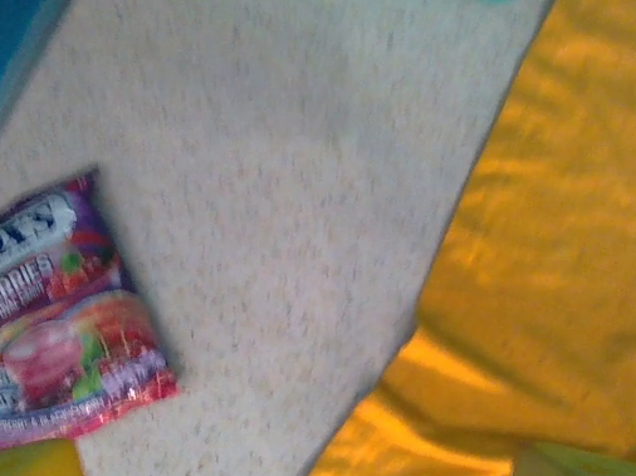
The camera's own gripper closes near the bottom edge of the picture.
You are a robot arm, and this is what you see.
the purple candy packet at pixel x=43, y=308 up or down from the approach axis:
Down.
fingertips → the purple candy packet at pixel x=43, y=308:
0.242 m.
